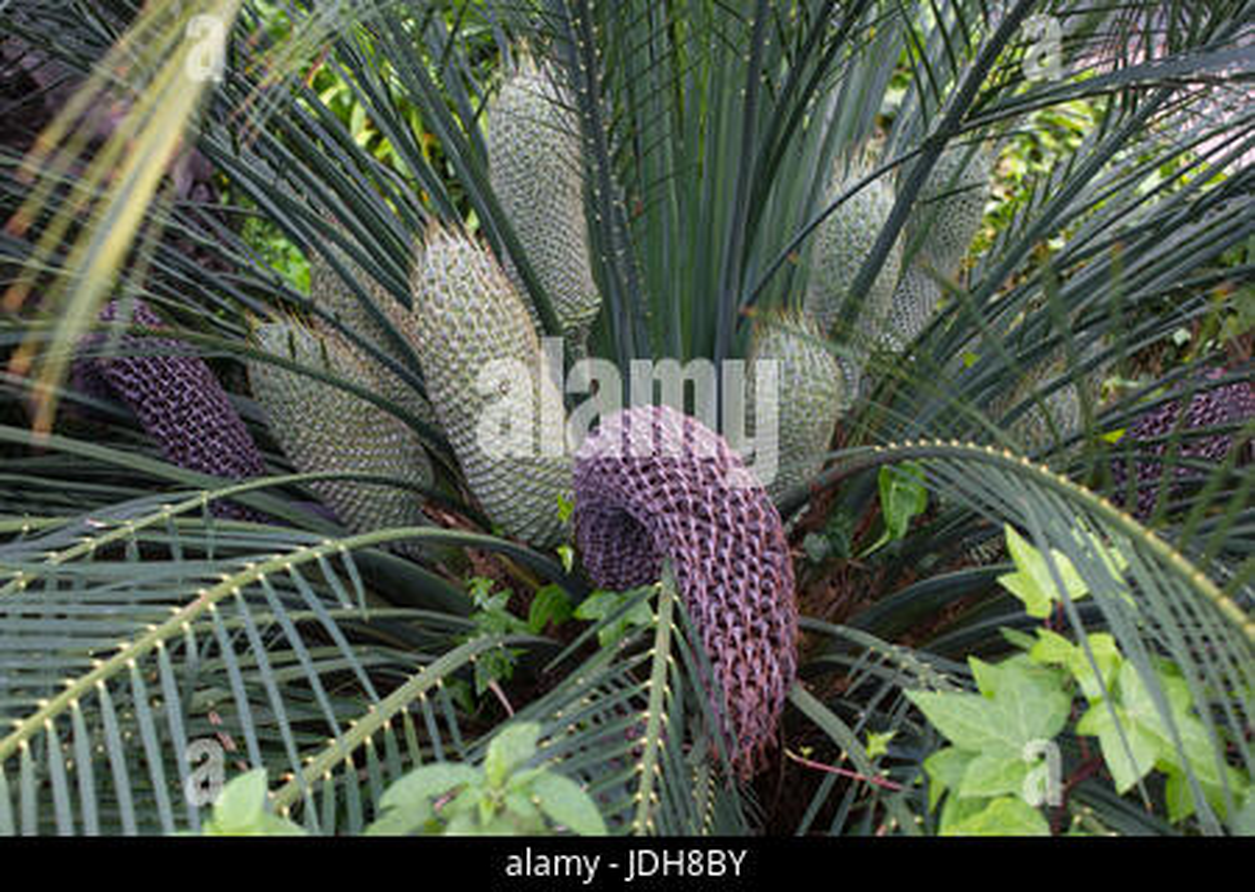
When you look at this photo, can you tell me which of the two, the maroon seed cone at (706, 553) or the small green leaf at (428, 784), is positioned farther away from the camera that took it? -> the maroon seed cone
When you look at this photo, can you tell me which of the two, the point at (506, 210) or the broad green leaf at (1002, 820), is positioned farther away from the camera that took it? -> the point at (506, 210)
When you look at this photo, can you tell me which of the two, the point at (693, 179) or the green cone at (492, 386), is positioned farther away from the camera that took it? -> the point at (693, 179)
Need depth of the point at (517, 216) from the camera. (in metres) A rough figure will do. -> 1.60 m
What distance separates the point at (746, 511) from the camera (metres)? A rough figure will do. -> 1.28 m
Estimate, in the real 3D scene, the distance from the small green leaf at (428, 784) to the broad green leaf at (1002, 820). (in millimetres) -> 341 mm
